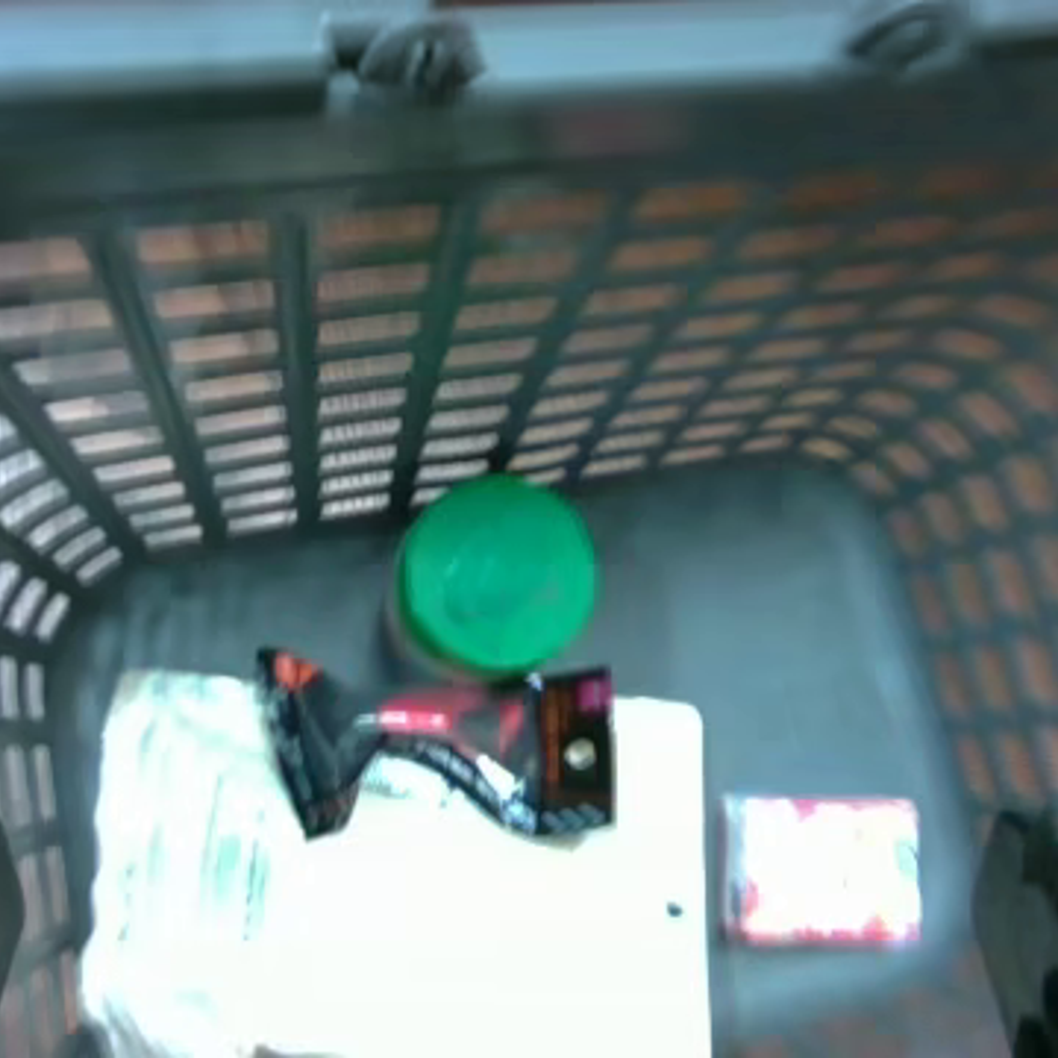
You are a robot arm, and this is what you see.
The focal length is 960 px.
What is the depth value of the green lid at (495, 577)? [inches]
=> 12.4 inches
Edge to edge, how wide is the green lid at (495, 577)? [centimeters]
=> 6.6 centimeters
